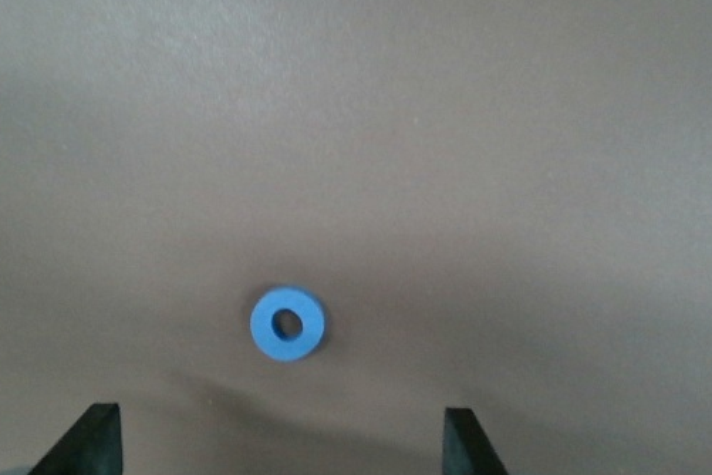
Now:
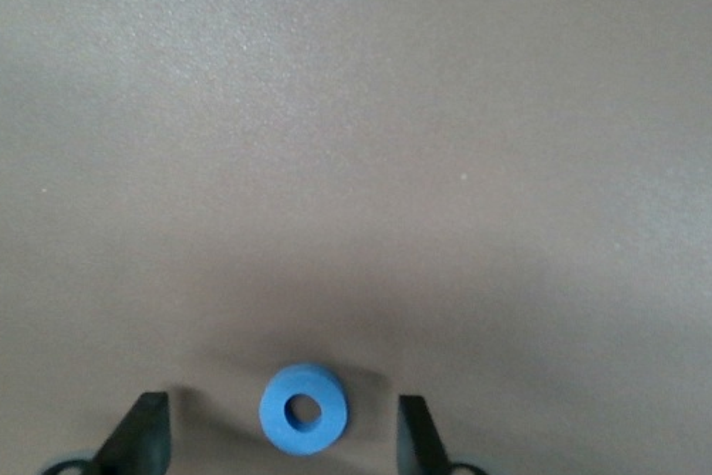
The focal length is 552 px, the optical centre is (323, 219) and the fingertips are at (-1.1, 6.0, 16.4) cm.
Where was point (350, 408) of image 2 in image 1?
[327, 321]
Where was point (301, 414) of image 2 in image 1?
[285, 326]
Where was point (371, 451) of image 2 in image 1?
[346, 359]
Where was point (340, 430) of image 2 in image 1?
[318, 339]
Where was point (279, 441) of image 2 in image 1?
[266, 349]
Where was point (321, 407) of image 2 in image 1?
[302, 320]
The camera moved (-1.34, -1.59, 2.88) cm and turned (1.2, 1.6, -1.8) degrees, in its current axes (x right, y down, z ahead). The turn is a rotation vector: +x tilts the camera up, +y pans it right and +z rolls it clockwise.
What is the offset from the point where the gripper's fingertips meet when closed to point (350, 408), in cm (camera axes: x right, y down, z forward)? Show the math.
Match in image 1: (327, 321)
Lens distortion: small
With the camera's turn undone = (327, 321) rotated by (-1.2, -1.6, 1.8) degrees = (308, 333)
Shift in y = 333 - 408 = -75 px
Pixels from centre = 333 - 219 = 114 px
Depth = (focal length * move down - pixels from centre * move ahead) / shift = (552 * (-1.59) - 114 * 2.88) / (-75) = (-877.68 - 328.32) / (-75) = -1206 / (-75) = 16.1 cm
Right of the camera = (x - centre x) * depth / focal length = (350 - 323) * 16.1 / 552 = 0.8 cm
Down from the camera = (y - centre y) * depth / focal length = (408 - 219) * 16.1 / 552 = 5.5 cm
From the fingertips = (right, down, depth) - fingertips = (0.8, 5.5, 16.1) - (-1.1, 6.0, 16.4) = (1.9, -0.5, -0.3) cm
Is that point where the fingertips would close? yes
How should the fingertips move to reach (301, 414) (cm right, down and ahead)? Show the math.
Match in image 1: (285, 326)
Lens distortion: small
With the camera's turn undone = (285, 326) rotated by (-1.2, -1.6, 1.8) degrees = (266, 337)
Shift in y = 337 - 414 = -77 px
Pixels from centre = 337 - 219 = 118 px
Depth = (focal length * move down - pixels from centre * move ahead) / shift = (552 * (-1.59) - 118 * 2.88) / (-77) = (-877.68 - 339.84) / (-77) = -1217.52 / (-77) = 15.8 cm
Right of the camera = (x - centre x) * depth / focal length = (301 - 323) * 15.8 / 552 = -0.6 cm
Down from the camera = (y - centre y) * depth / focal length = (414 - 219) * 15.8 / 552 = 5.6 cm
From the fingertips = (right, down, depth) - fingertips = (-0.6, 5.6, 15.8) - (-1.1, 6.0, 16.4) = (0.5, -0.4, -0.6) cm
Is that point where the fingertips would close? yes
